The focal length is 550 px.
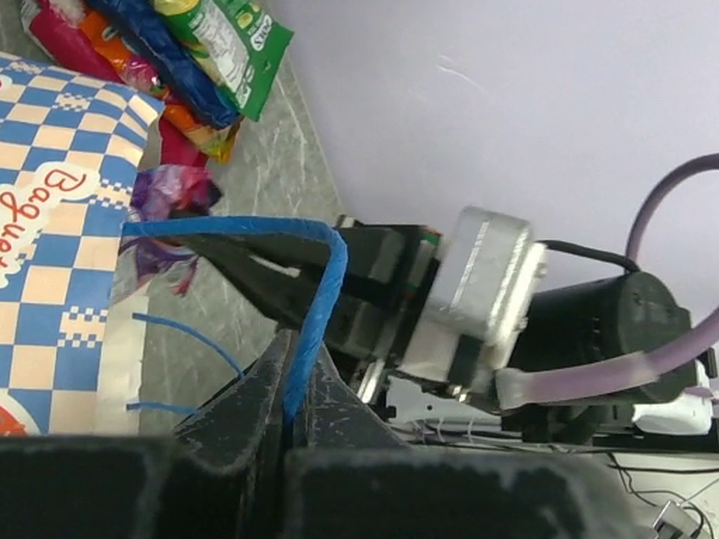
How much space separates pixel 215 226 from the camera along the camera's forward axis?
0.252 metres

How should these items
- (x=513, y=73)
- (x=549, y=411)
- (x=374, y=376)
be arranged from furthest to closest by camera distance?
(x=513, y=73)
(x=549, y=411)
(x=374, y=376)

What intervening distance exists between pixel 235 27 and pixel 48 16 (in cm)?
16.0

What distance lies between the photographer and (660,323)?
0.244 m

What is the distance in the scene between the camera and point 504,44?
0.677 m

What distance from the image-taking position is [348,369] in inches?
9.99

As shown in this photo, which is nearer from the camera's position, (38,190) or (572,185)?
(38,190)

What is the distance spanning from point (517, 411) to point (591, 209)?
1.562 feet

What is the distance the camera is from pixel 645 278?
24.5 cm

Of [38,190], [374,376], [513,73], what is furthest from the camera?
[513,73]

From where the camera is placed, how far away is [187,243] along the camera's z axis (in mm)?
260

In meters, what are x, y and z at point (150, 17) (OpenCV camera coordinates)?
(-0.179, -0.217, 0.463)

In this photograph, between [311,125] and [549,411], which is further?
[311,125]

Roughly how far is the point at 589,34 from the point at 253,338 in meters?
0.515

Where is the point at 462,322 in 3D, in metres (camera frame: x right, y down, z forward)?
(0.032, 0.017, 0.177)

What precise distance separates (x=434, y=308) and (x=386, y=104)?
0.646 meters

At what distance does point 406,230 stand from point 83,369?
134mm

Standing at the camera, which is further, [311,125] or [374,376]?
[311,125]

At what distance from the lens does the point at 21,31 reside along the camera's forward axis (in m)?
0.458

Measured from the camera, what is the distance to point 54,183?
185 millimetres

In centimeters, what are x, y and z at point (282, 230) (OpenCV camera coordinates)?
(-3.3, -1.7, 23.6)

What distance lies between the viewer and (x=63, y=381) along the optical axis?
0.544 feet

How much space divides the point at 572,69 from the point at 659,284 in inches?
19.08
